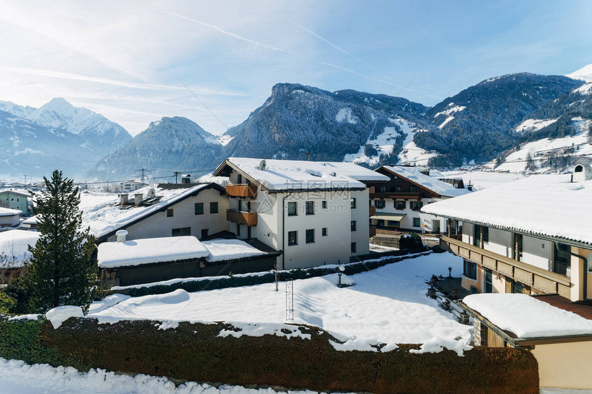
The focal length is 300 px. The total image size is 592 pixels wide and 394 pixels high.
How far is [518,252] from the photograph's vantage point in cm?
1639

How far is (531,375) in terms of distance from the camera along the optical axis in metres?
9.47

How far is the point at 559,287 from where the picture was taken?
1332 centimetres

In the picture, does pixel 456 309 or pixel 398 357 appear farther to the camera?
pixel 456 309

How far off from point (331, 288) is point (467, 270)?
33.9 ft

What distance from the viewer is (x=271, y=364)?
10.1m

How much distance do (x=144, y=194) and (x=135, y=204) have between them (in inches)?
325

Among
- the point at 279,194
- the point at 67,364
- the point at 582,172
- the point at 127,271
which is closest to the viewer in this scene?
the point at 67,364

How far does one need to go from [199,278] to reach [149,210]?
1176 centimetres

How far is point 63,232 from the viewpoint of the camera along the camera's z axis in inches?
535

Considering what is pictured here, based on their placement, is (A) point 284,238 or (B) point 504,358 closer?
(B) point 504,358

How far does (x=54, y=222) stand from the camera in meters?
13.8

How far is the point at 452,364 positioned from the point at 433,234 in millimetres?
41704

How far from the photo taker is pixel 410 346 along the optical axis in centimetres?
996

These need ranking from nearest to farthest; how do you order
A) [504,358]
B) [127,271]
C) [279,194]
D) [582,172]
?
[504,358]
[582,172]
[127,271]
[279,194]

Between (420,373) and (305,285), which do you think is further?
(305,285)

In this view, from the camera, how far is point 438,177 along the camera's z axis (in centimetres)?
6606

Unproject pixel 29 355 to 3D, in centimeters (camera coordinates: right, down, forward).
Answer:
(-1046, 621, 1157)

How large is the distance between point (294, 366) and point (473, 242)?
17.0m

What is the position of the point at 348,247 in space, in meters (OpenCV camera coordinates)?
(5.42, 5.24, 30.34)

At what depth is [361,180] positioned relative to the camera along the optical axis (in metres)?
35.6

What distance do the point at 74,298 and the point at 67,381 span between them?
160 inches

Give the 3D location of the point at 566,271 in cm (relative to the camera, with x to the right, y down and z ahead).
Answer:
(1278, 352, 1395)
